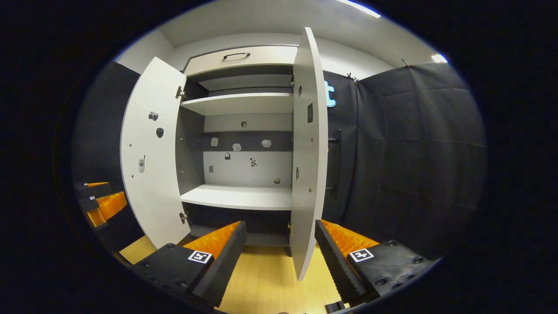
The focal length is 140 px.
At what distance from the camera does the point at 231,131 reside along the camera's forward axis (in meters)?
0.344

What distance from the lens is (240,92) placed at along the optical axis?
1.125 ft

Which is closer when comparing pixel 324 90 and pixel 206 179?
pixel 324 90

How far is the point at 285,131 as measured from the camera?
1.149 ft

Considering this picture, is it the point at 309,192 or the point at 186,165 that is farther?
the point at 186,165

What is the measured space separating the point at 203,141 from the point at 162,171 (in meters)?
0.182

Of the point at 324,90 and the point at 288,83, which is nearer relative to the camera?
the point at 324,90

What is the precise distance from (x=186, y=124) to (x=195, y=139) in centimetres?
5.8

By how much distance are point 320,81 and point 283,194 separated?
0.267 m

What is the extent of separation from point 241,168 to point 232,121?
0.142 m

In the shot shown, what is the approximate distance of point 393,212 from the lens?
0.322 metres

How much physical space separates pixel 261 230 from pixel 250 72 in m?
0.414

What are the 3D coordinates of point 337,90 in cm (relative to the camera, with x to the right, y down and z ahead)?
(24.5, -34.3, 49.4)

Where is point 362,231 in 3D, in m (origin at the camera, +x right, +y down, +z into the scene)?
(0.326, 0.320, 0.414)

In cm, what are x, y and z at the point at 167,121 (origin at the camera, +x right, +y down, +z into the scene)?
(-20.6, -8.1, 18.3)

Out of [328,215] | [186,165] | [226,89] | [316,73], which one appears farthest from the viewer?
[328,215]

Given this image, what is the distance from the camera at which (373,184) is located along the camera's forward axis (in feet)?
1.380

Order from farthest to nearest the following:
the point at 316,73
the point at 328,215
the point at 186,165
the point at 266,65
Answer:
1. the point at 328,215
2. the point at 186,165
3. the point at 266,65
4. the point at 316,73

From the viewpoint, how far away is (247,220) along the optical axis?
0.337 meters

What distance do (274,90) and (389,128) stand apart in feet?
1.365

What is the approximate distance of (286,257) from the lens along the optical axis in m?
0.248

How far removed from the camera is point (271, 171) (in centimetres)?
36.0

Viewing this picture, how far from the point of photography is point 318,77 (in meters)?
0.091
